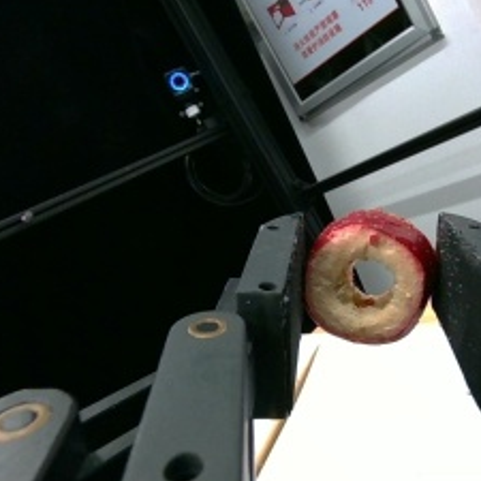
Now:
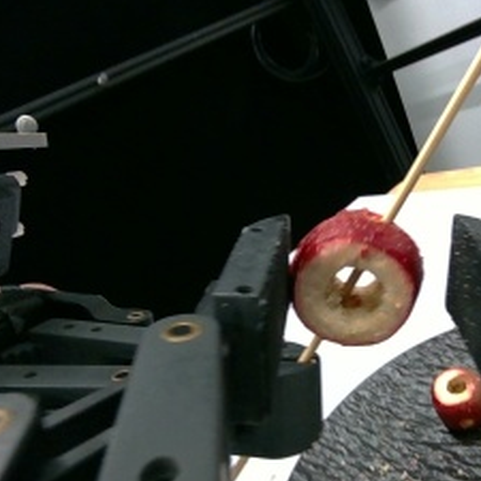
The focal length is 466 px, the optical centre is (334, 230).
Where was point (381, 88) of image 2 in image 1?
[314, 208]
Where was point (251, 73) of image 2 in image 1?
[184, 201]
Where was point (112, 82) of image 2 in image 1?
[37, 219]
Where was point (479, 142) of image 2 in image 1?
hidden
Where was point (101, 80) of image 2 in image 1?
[25, 217]
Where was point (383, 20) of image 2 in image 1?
[311, 146]
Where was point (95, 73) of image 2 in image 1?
[18, 212]
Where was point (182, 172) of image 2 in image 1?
[111, 304]
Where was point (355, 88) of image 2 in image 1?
[289, 210]
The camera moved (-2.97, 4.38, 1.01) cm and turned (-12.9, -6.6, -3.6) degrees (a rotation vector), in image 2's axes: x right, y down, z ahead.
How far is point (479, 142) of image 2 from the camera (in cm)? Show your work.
In image 1: hidden, so can't triangulate
Depth ~ 183.6 cm
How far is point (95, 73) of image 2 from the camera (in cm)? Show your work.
In image 1: (18, 212)
Lens distortion: small
Without the rotation = (18, 212) rotated by (12.9, 6.6, 3.6) degrees = (86, 91)
Disparity in y = 91 - 73 = 18 px
Pixels from centre = 91 - 230 = -139 px
Depth = (focal length * move down - pixels from centre * move ahead) / disparity = (466 * 4.38 - (-139) * 1.01) / 18 = (2041.08 - (-140.39)) / 18 = 2181.47 / 18 = 121.2 cm
